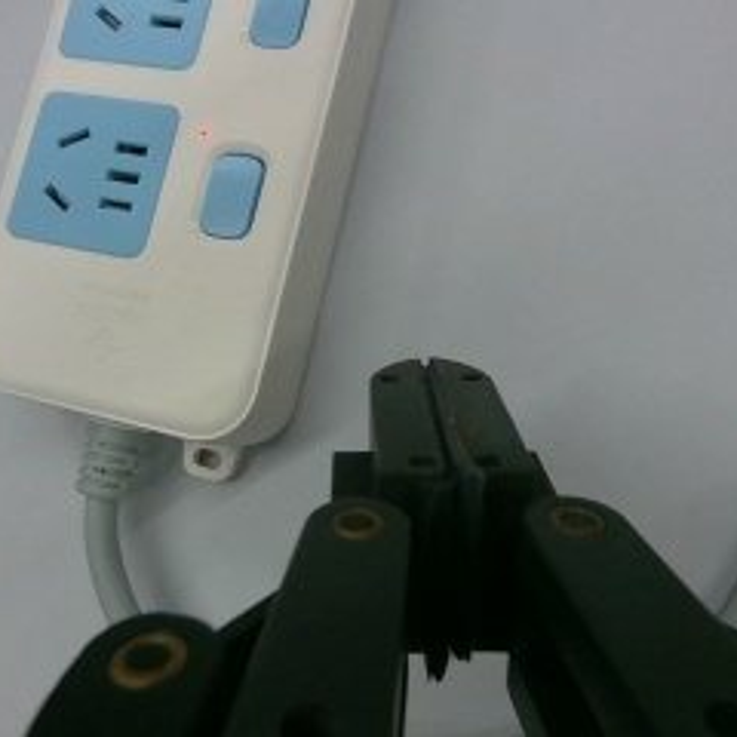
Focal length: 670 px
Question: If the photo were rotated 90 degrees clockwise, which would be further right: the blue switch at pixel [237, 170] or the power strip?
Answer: the blue switch

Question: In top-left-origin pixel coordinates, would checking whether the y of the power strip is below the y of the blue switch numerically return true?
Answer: no

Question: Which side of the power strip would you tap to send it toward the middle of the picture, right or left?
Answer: left

